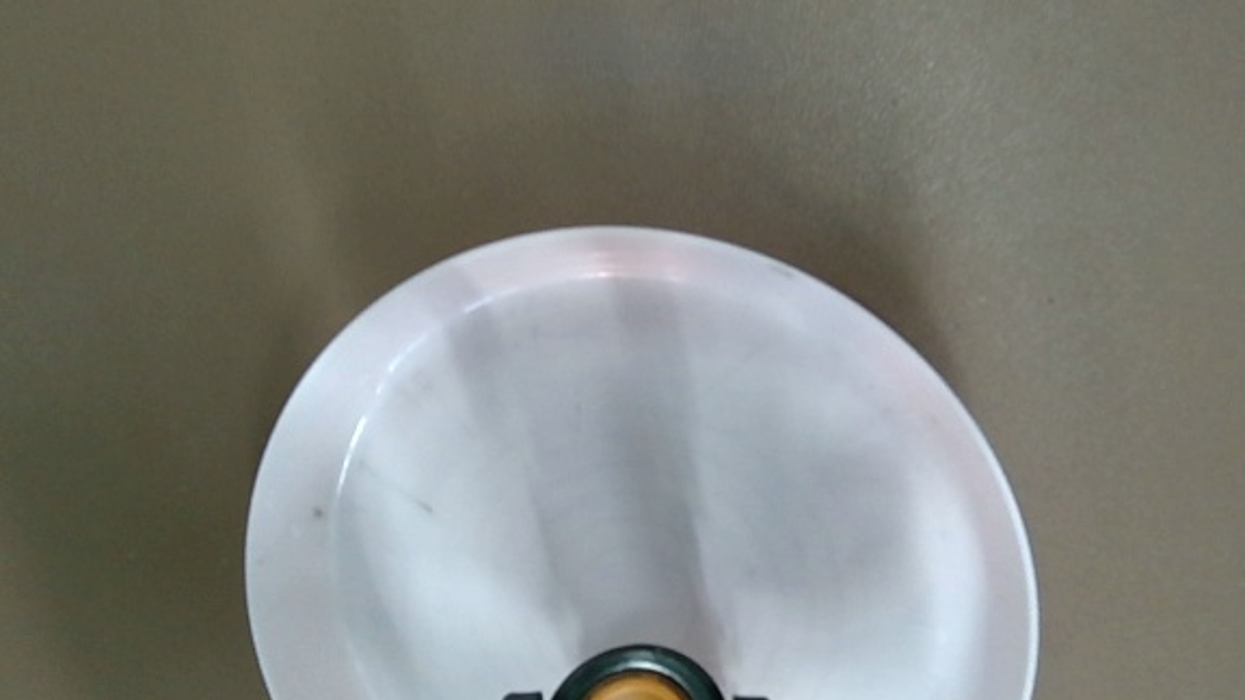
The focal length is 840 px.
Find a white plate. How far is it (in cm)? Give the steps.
Position in the image: (588, 441)
Edges: (250, 520), (1025, 539)
Apparent span = √((1025 - 250)² + (539 - 520)²) = 775 px
Real span ≈ 17.8 cm
Distance from the camera = focal length × real span / apparent span = 840 × 17.8 / 775 = 19.3 cm
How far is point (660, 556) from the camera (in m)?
0.20
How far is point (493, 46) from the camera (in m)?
0.18
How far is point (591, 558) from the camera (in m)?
0.20
